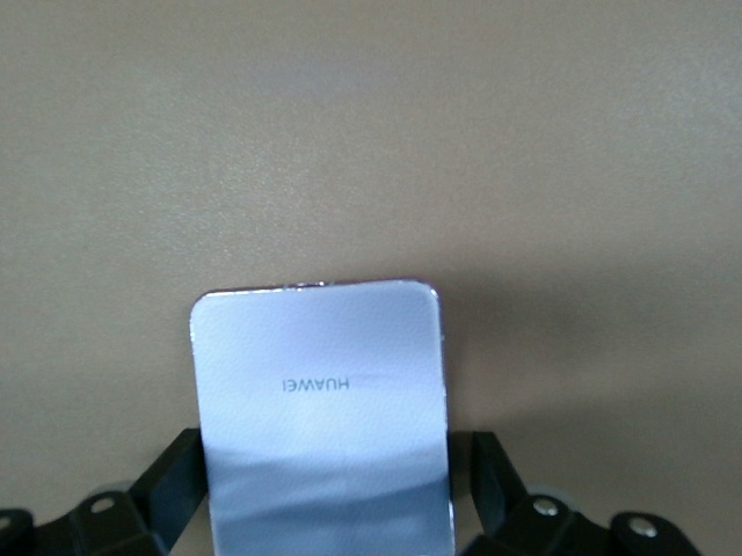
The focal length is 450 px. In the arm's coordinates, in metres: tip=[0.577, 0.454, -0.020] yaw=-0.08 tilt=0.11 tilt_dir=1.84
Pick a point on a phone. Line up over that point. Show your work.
Phone: at (322, 418)
Where the gripper would land: (344, 442)
Gap right in the image ≈ -0.003 m
Gap up in the image ≈ 0.018 m
Image right, in the arm's axes = (cos(yaw), sin(yaw)) = (cos(-0.08), sin(-0.08)) = (0.997, -0.080)
Image up, in the arm's axes = (-sin(yaw), cos(yaw)) = (0.080, 0.997)
Move = gap right × image right + gap up × image up = -0.003 × (0.997, -0.080) + 0.018 × (0.080, 0.997) = (-0.002, 0.018) m
Goal = tip + move = (0.577, 0.454) + (-0.002, 0.018) = (0.575, 0.472) m
Length of the move = √((-0.002)² + 0.018²) = 0.018 m
Lined up before the move (within 0.02 m)? 0.018 < 0.02, so yes
